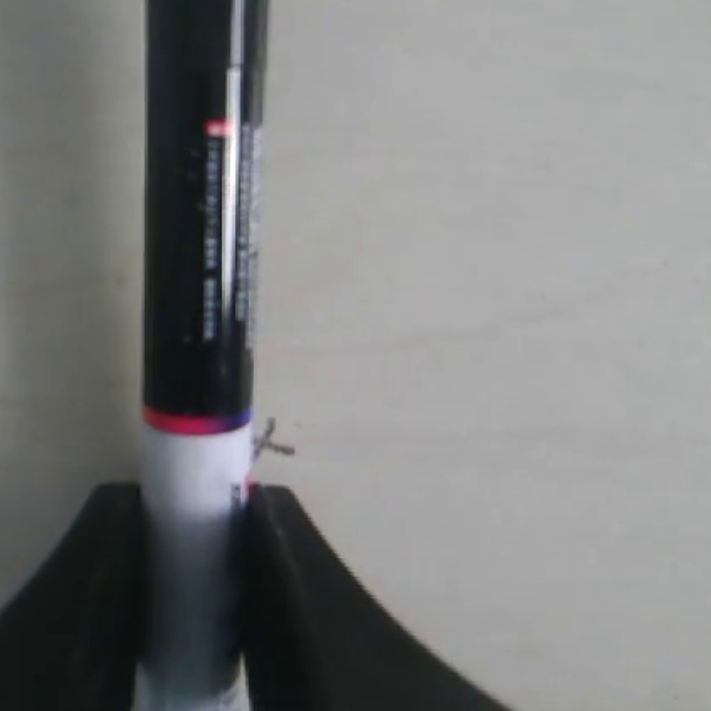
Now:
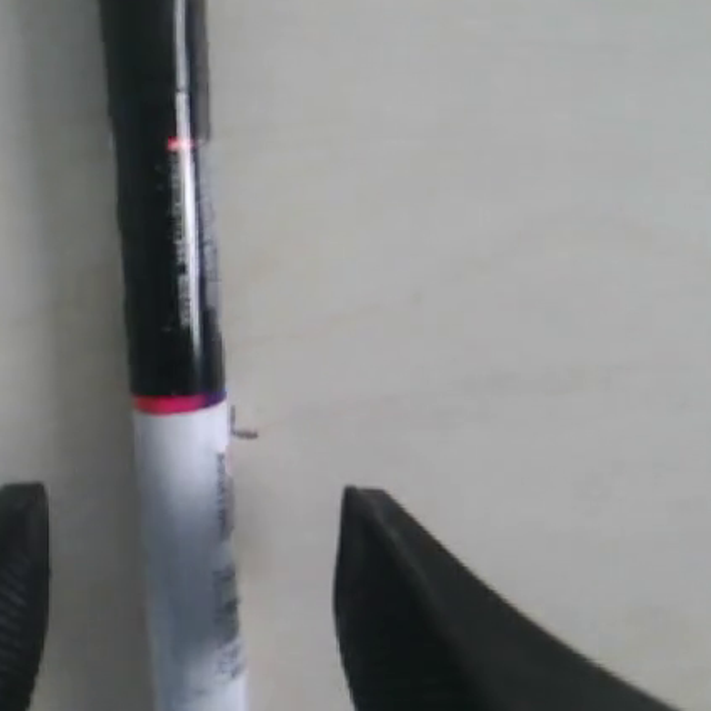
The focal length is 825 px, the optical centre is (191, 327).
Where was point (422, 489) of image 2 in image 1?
[450, 537]
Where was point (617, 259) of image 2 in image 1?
[694, 329]
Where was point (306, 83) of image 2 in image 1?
[404, 92]
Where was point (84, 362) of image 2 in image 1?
[117, 351]
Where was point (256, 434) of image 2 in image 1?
[292, 450]
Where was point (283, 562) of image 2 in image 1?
hidden
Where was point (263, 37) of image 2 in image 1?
[366, 36]
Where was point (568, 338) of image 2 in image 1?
[630, 403]
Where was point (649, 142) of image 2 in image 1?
out of view
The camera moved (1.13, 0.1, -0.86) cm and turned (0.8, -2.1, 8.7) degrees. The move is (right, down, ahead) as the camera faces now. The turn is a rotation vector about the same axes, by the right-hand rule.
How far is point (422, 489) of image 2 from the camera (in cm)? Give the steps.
In image 1: (450, 537)
Lens distortion: small
Without the rotation = (450, 537) rotated by (-0.8, 2.1, -8.7) degrees = (515, 507)
Disparity in x = 515 − 422 = 93 px
Pixels from centre = 515 − 191 = 324 px
Depth = (focal length × move right − pixels from centre × move ahead) / disparity = (825 × 1.13 − 324 × (-0.86)) / 93 = (932.25 − (-278.64)) / 93 = 1210.89 / 93 = 13.0 cm
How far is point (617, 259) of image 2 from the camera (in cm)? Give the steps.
In image 1: (694, 329)
Lens distortion: small
Without the rotation = (694, 329) rotated by (-0.8, 2.1, -8.7) degrees = (731, 260)
Disparity in x = 731 − 617 = 114 px
Pixels from centre = 731 − 191 = 540 px
Depth = (focal length × move right − pixels from centre × move ahead) / disparity = (825 × 1.13 − 540 × (-0.86)) / 114 = (932.25 − (-464.4)) / 114 = 1396.65 / 114 = 12.3 cm
